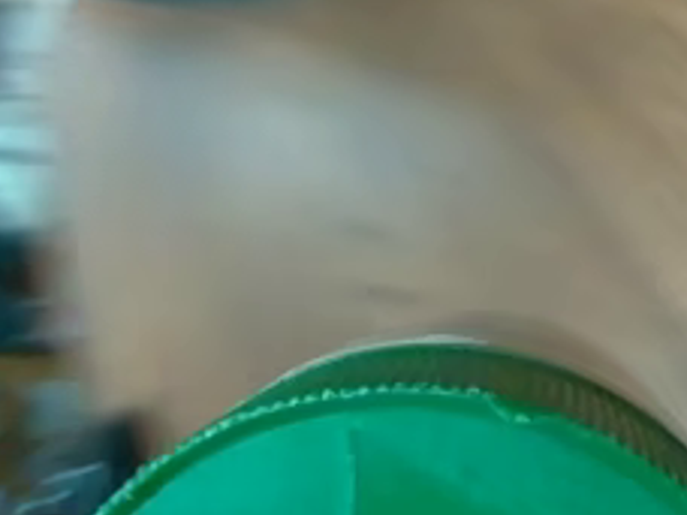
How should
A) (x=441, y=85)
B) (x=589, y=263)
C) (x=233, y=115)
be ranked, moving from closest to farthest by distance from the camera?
(x=589, y=263)
(x=441, y=85)
(x=233, y=115)

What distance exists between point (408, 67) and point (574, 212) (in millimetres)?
114

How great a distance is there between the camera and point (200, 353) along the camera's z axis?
50.2cm

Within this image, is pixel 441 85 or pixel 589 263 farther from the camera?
pixel 441 85

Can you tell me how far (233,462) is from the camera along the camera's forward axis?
0.087 meters

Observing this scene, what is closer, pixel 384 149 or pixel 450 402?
pixel 450 402

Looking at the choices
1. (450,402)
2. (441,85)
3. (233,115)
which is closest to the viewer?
(450,402)

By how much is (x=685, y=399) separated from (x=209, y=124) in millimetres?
325

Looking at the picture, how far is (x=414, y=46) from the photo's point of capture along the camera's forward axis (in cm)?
39.7

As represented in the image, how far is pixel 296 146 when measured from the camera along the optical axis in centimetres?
45.9

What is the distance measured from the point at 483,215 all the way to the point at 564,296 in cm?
5.0

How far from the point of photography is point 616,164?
306mm

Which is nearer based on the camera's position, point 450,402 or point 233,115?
point 450,402

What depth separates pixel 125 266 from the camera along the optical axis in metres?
0.587

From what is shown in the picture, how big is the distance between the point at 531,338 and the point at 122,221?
339mm

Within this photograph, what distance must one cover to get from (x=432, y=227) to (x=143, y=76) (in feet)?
0.969

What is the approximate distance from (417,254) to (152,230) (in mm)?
230

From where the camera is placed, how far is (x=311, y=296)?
43.1 centimetres

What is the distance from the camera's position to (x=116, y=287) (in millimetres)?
594

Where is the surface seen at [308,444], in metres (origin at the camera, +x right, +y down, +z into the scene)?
(-0.003, 0.016, 0.085)

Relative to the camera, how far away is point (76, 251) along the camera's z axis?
648 mm

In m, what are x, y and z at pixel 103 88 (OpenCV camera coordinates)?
(-0.153, -0.110, 0.651)

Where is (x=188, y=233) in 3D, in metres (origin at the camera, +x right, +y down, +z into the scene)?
(-0.080, -0.013, 0.531)
